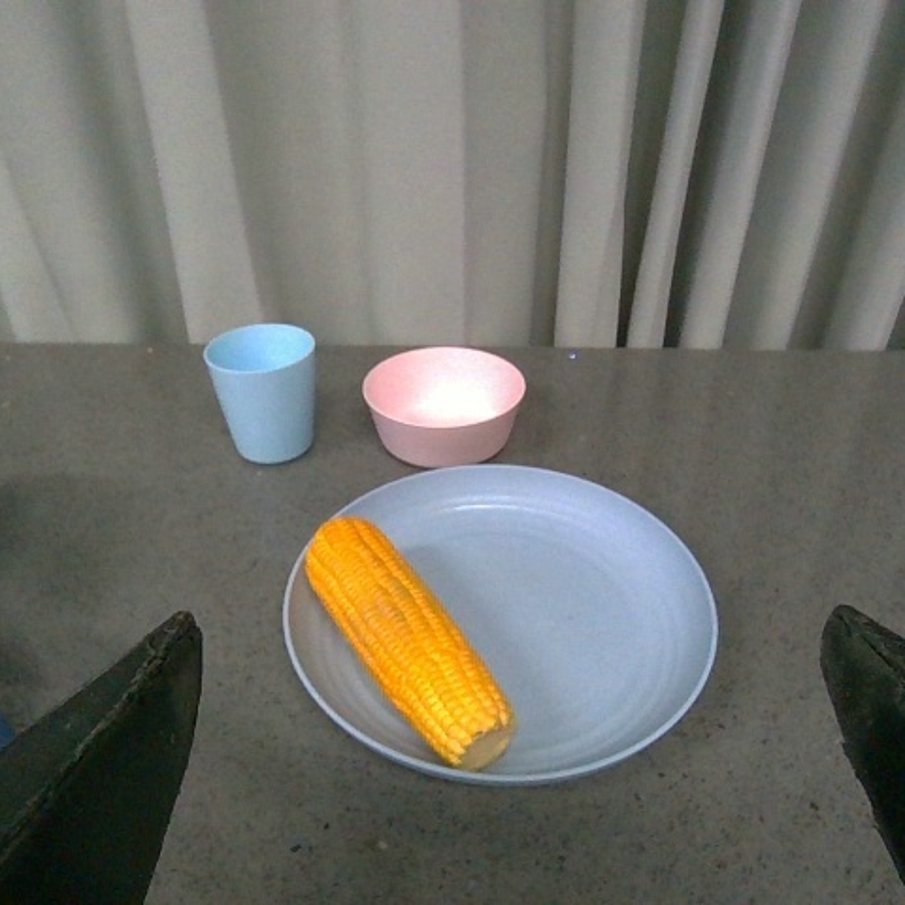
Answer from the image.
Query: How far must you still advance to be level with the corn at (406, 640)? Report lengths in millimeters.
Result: 182 millimeters
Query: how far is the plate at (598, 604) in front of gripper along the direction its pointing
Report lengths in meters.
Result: 0.252 meters
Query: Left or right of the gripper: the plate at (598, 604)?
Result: right
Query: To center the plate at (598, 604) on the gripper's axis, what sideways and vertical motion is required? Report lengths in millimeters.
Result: right 77 millimeters, down 213 millimeters
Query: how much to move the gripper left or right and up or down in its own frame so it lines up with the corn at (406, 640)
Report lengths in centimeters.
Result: left 2.7 centimeters, down 17.5 centimeters
